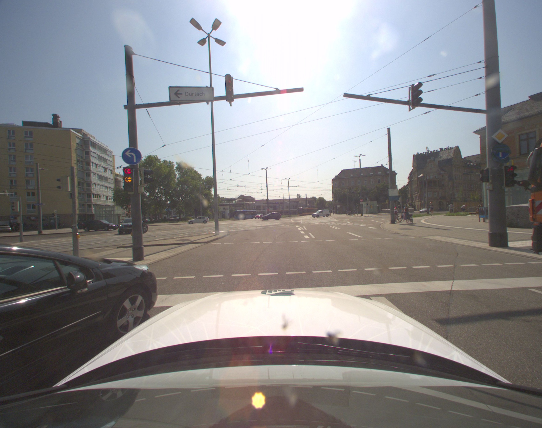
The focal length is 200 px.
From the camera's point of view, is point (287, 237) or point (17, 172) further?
point (17, 172)

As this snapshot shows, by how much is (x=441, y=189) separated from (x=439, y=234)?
86868 mm

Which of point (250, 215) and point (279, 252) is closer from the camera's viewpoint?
point (279, 252)

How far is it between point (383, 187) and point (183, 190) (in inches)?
2806

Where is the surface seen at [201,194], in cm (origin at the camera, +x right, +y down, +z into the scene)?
(-2438, -610, 6764)

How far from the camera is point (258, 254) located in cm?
770

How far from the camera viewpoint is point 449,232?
1250 centimetres

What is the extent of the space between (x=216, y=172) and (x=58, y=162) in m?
56.2

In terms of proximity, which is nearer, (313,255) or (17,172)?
(313,255)

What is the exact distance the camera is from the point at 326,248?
8.70 meters

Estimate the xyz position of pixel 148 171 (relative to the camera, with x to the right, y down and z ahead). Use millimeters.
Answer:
(-4310, -1385, 6934)

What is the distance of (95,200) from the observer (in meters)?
53.7

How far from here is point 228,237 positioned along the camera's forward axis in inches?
536

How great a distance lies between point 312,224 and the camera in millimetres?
23672

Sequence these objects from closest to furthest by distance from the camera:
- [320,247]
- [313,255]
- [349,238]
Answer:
[313,255] < [320,247] < [349,238]

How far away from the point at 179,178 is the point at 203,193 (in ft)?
29.2

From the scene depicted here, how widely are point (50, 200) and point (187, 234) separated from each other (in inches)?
2065

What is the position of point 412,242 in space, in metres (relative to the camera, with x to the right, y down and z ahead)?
(6.87, 1.45, 10.12)

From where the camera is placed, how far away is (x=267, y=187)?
2205 inches

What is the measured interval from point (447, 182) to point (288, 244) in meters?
97.5

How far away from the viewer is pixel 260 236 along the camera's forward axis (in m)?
13.7

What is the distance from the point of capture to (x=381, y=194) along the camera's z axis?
7531 cm

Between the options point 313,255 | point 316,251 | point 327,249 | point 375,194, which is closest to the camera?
point 313,255
